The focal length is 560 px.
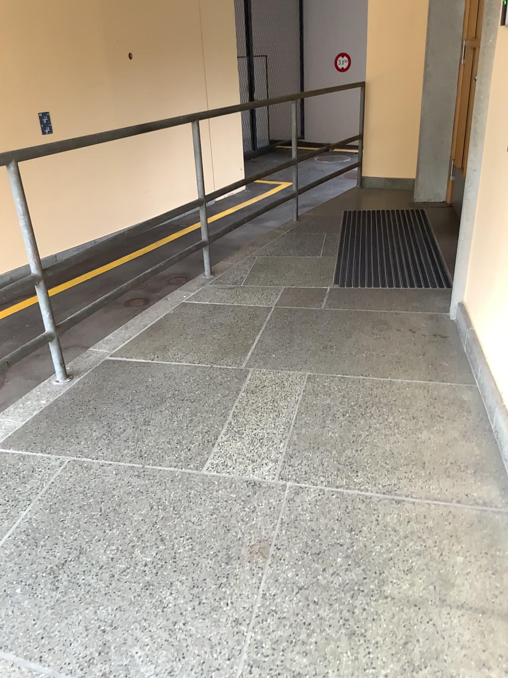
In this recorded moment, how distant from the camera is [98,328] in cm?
253

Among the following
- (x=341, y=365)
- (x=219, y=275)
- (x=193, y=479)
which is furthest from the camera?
(x=219, y=275)

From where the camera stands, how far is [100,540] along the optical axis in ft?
5.15

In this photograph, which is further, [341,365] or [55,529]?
[341,365]

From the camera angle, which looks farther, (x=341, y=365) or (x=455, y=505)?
(x=341, y=365)

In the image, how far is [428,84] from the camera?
14.5 feet

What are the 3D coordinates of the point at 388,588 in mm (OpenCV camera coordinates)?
(337, 633, 1388)

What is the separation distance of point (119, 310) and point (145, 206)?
0.55m

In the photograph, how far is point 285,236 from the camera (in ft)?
13.6

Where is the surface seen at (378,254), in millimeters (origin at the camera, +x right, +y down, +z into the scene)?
(826, -509, 3695)

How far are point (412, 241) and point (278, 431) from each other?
2408 mm

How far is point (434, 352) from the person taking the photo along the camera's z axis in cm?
245

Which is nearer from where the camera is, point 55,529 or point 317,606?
point 317,606

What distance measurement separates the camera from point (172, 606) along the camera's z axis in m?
1.37

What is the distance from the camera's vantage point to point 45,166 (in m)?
2.18

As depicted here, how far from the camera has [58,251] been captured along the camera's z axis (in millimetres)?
2309

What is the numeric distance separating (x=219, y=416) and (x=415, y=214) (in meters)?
3.11

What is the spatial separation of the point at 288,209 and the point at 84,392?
2.76 meters

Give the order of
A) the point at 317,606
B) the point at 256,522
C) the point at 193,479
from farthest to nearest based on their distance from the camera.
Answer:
the point at 193,479 > the point at 256,522 > the point at 317,606

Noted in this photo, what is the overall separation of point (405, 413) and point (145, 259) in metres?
1.51

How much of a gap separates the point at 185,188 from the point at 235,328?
0.90 meters

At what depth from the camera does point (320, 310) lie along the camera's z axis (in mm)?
2945

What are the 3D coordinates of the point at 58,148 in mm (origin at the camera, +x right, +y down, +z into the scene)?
(-762, -717, 2197)
